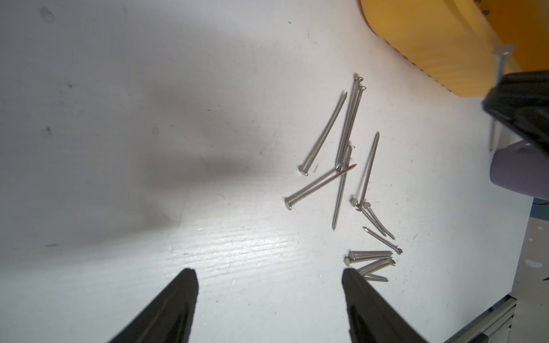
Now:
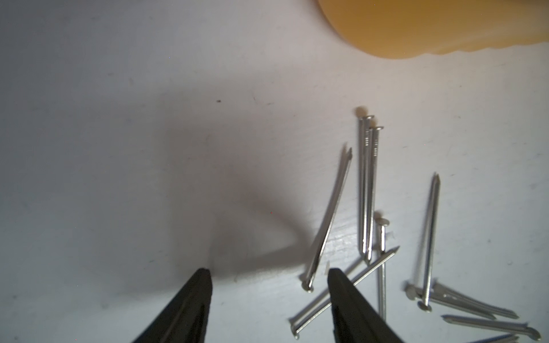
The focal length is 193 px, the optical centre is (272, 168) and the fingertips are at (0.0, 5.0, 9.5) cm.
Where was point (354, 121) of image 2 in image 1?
[351, 79]
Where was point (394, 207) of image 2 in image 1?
[357, 142]
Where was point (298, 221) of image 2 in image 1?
[309, 127]
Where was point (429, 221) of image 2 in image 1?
[370, 160]
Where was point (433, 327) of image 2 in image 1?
[358, 232]
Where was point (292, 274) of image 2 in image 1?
[295, 164]
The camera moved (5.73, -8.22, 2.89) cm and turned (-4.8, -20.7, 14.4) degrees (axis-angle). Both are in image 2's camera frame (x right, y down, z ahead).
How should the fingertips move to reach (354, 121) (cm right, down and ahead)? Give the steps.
In image 1: (351, 79)
Lens distortion: small
Without the rotation = (351, 79) rotated by (4.8, 20.7, -14.4) degrees = (420, 1)
Disparity in y = 1 − 121 = -120 px
Pixels from centre = 1 − 168 = -167 px
Depth = (focal length × move down − pixels from centre × move ahead) / disparity = (193 × (-8.22) − (-167) × 2.89) / (-120) = (-1586.46 − (-482.63)) / (-120) = -1103.83 / (-120) = 9.2 cm
Right of the camera ≈ 3.9 cm
Down from the camera ≈ -2.1 cm
Offset = (right, down, depth) − fingertips = (3.9, -2.1, 9.2) − (0.0, 5.0, 9.5) = (3.9, -7.1, -0.3) cm
Would the fingertips close on that exact spot? no
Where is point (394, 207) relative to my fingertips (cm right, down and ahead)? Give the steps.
In image 1: (357, 142)
Lens distortion: small
Without the rotation = (357, 142) rotated by (4.8, 20.7, -14.4) degrees = (448, 79)
Disparity in y = 79 − 207 = -128 px
Pixels from centre = 79 − 168 = -89 px
Depth = (focal length × move down − pixels from centre × move ahead) / disparity = (193 × (-8.22) − (-89) × 2.89) / (-128) = (-1586.46 − (-257.21)) / (-128) = -1329.25 / (-128) = 10.4 cm
Right of the camera = (x − centre x) × depth / focal length = (394 − 272) × 10.4 / 193 = 6.6 cm
Down from the camera = (y − centre y) × depth / focal length = (207 − 168) × 10.4 / 193 = 2.1 cm
Offset = (right, down, depth) − fingertips = (6.6, 2.1, 10.4) − (0.0, 5.0, 9.5) = (6.6, -2.9, 0.9) cm
Would the fingertips close on that exact spot? no
